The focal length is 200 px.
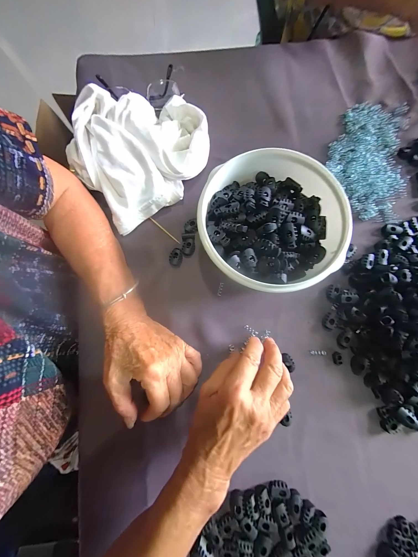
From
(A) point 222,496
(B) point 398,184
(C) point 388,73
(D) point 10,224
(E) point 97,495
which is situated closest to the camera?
(A) point 222,496

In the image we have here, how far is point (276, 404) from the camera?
200 mm

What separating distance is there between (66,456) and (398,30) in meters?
0.909

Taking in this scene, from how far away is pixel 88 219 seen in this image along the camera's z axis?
244 millimetres

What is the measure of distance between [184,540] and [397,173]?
1.624 feet

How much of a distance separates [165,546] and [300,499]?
155mm

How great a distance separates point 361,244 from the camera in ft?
0.929

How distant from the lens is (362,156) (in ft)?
0.951

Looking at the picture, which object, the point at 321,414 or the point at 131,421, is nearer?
the point at 131,421

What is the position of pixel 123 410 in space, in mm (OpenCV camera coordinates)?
(-88, 136, 213)

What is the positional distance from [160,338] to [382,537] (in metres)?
0.336

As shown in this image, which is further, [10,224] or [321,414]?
[321,414]

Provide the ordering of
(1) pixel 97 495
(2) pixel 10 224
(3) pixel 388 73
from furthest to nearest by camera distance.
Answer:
(3) pixel 388 73 > (1) pixel 97 495 > (2) pixel 10 224

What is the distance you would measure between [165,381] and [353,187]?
1.183 feet

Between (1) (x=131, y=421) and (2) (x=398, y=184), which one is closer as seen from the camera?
(1) (x=131, y=421)

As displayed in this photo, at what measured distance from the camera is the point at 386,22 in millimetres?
319

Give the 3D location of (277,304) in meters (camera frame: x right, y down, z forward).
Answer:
(0.094, 0.034, 0.272)

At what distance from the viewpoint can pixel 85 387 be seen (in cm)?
27.5

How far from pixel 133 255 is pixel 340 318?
0.292m

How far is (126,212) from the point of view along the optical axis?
27.1cm

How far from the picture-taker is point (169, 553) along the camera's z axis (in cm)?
16.5

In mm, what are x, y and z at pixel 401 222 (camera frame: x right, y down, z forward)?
(278, -82, 282)

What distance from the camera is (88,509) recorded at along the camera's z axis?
0.232 meters
